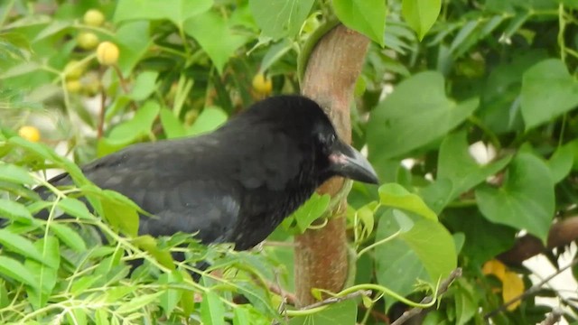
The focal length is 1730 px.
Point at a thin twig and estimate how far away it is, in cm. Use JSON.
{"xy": [101, 106], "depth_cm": 204.1}
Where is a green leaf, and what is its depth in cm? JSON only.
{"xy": [414, 116], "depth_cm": 190.3}
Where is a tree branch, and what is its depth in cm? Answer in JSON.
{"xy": [335, 103], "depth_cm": 160.7}
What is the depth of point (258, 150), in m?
1.672
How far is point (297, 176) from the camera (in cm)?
167.8
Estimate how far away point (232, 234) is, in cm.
162.4
